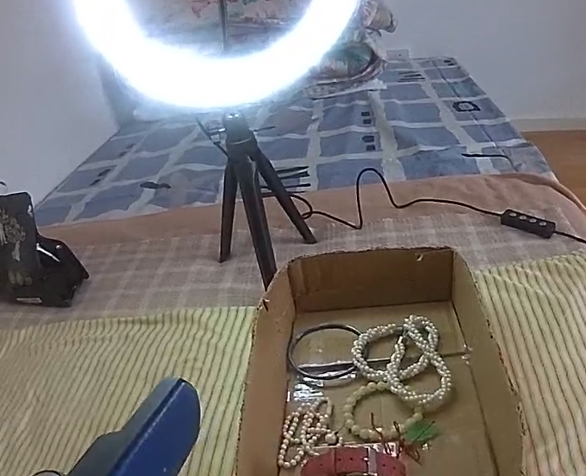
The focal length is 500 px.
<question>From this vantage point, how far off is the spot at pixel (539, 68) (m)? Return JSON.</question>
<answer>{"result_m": 1.573}</answer>
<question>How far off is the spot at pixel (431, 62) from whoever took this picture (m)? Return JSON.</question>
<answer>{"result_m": 1.508}</answer>
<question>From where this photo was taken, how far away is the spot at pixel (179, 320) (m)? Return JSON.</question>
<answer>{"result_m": 0.511}</answer>
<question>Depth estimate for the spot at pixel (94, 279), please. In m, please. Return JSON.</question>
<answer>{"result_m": 0.620}</answer>
